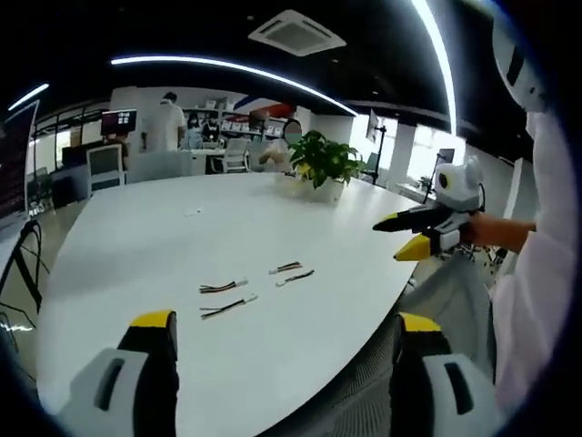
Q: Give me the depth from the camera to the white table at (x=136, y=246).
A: The white table at (x=136, y=246) sits about 14 inches away.
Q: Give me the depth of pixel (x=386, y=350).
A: Pixel (x=386, y=350) sits about 9 inches away.
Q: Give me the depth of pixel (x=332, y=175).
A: Pixel (x=332, y=175) sits about 33 inches away.
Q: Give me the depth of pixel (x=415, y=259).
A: Pixel (x=415, y=259) sits about 8 inches away.
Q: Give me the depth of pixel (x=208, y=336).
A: Pixel (x=208, y=336) sits about 9 inches away.
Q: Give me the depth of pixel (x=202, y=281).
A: Pixel (x=202, y=281) sits about 12 inches away.
